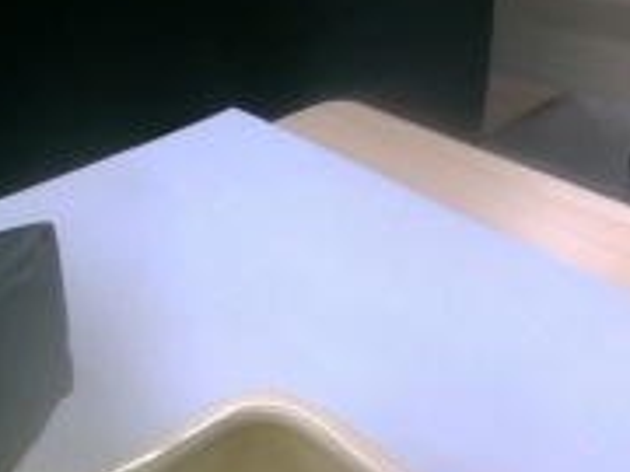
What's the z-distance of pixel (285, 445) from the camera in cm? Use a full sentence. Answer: Along the camera's viewing axis, pixel (285, 445) is 16.6 cm out.
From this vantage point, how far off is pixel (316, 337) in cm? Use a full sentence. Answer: Seen from the camera, pixel (316, 337) lies at a depth of 35.0 cm.
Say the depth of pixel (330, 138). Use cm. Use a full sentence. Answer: The estimated depth of pixel (330, 138) from the camera is 57.8 cm.
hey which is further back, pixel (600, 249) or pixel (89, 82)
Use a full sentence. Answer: Out of pixel (600, 249) and pixel (89, 82), the one further from the camera is pixel (89, 82).
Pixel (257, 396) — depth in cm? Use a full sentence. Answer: Along the camera's viewing axis, pixel (257, 396) is 16.7 cm out.
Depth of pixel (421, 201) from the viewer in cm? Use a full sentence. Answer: The z-distance from the camera to pixel (421, 201) is 44.1 cm.
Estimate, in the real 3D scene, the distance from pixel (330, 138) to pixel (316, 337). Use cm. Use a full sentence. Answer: Pixel (330, 138) and pixel (316, 337) are 25.9 cm apart.
